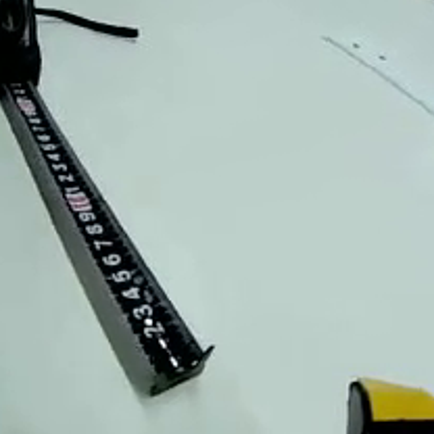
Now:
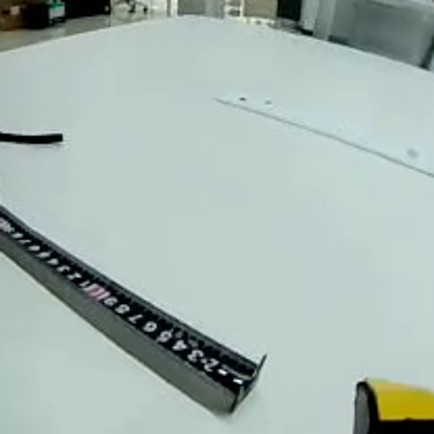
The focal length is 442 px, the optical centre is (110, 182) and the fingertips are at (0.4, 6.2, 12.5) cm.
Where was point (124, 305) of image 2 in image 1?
[98, 225]
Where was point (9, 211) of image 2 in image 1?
[40, 95]
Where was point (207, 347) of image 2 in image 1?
[160, 307]
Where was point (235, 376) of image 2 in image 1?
[173, 355]
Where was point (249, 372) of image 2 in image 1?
[190, 357]
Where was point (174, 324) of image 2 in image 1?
[138, 266]
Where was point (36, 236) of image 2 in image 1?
[52, 126]
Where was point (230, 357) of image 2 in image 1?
[178, 330]
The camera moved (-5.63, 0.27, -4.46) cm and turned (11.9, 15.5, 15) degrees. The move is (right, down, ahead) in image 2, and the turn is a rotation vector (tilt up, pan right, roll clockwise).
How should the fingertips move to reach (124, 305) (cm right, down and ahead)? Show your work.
Same point in image 1: (98, 225)
Lens distortion: small
Corrected for the turn = (98, 225) rotated by (-11.9, -15.5, -15) degrees = (-2, 343)
Parallax in x = -2 - 124 = -126 px
Pixels from centre = -2 - 110 = -112 px
Depth = (focal length · move right - pixels from centre · move ahead) / parallax = (442 · (-5.63) - (-112) · (-4.46)) / (-126) = (-2488.46 - 499.52) / (-126) = -2987.98 / (-126) = 23.7 cm
Right of the camera ≈ 0.7 cm
Down from the camera ≈ 6.8 cm
Offset = (right, down, depth) - fingertips = (0.7, 6.8, 23.7) - (0.4, 6.2, 12.5) = (0.3, 0.6, 11.2) cm
If I closed now, would that point be between the fingertips? no
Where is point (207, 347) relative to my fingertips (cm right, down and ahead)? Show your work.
Same point in image 1: (160, 307)
Lens distortion: large, but it mostly cancels out here
Corrected for the turn = (160, 307) rotated by (-11.9, -15.5, -15) degrees = (86, 410)
Parallax in x = 86 - 207 = -121 px
Pixels from centre = 86 - 110 = -24 px
Depth = (focal length · move right - pixels from centre · move ahead) / parallax = (442 · (-5.63) - (-24) · (-4.46)) / (-121) = (-2488.46 - 107.04) / (-121) = -2595.5 / (-121) = 21.5 cm
Right of the camera ≈ 5.0 cm
Down from the camera ≈ 8.6 cm
Offset = (right, down, depth) - fingertips = (5.0, 8.6, 21.5) - (0.4, 6.2, 12.5) = (4.6, 2.4, 9.0) cm
If I closed now, would that point be between the fingertips? no
